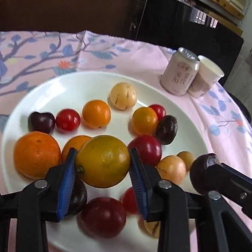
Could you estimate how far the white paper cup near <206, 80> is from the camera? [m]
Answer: 0.310 m
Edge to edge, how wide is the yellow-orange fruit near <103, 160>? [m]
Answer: 0.036 m
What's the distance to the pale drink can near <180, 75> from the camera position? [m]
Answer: 0.307 m
